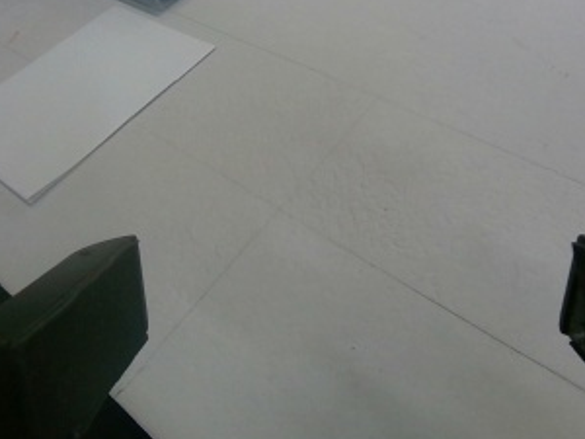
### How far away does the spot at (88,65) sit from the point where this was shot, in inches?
About 11.5 inches.

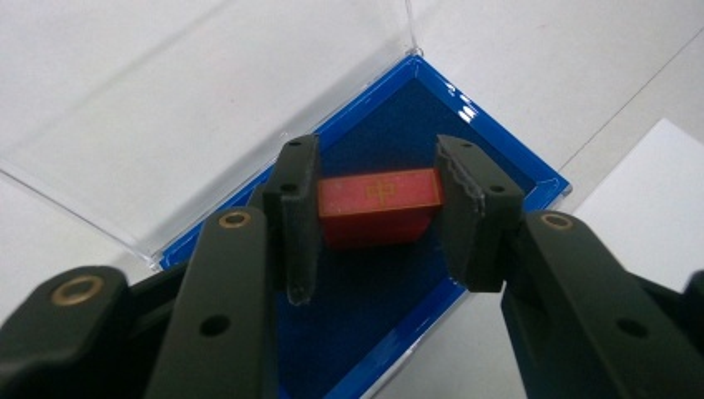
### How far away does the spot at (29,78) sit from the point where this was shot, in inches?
About 6.9 inches.

